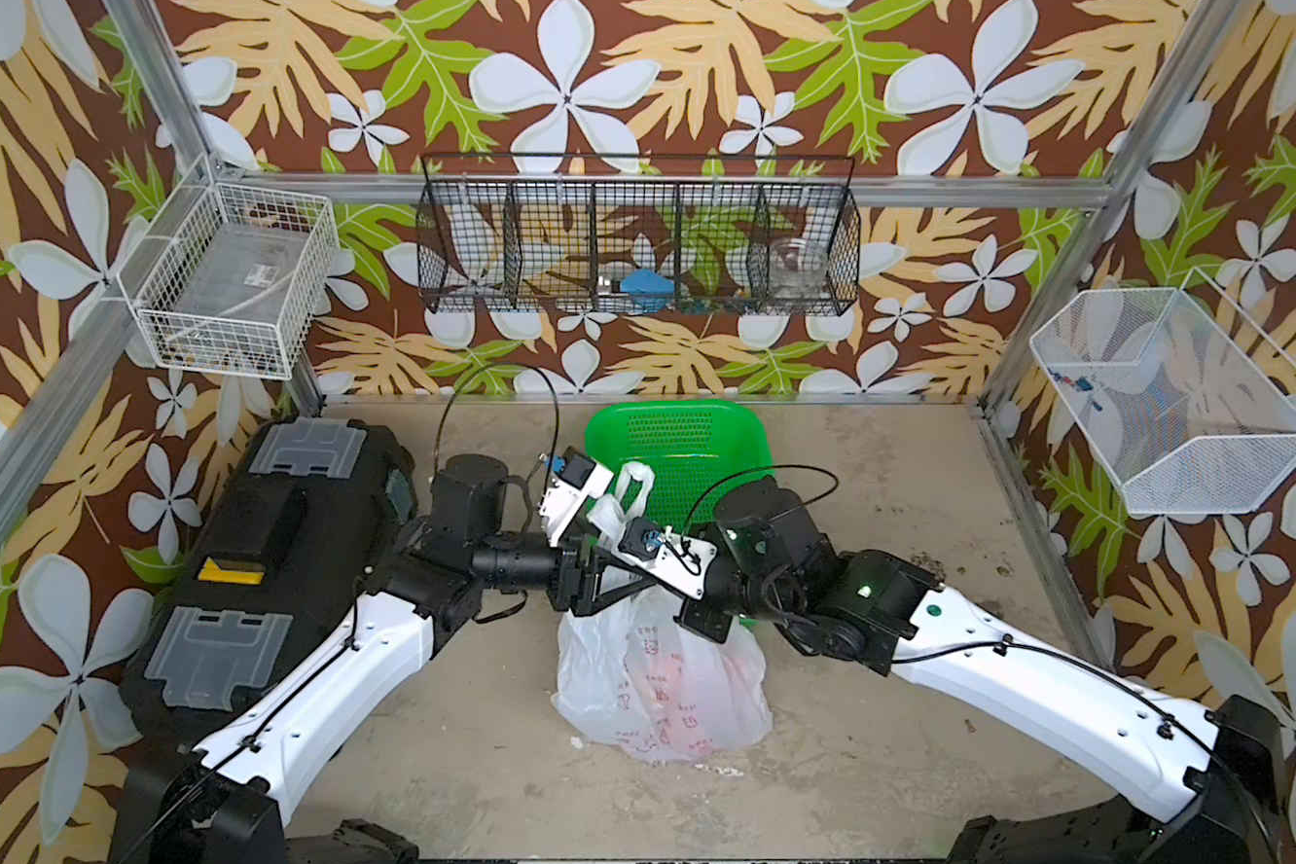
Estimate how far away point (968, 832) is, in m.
0.69
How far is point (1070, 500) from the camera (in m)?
1.07
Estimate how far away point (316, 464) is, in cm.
91.0
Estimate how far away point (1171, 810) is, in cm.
42.4
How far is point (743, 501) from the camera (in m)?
0.57
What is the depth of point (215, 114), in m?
0.89
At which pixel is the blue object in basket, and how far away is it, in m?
(648, 288), 0.968 m
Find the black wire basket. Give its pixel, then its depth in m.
(570, 234), 1.001 m
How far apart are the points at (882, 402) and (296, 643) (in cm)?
100.4
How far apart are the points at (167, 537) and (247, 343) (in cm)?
27.4
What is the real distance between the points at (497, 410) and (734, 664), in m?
0.62
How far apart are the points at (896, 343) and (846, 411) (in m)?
0.14
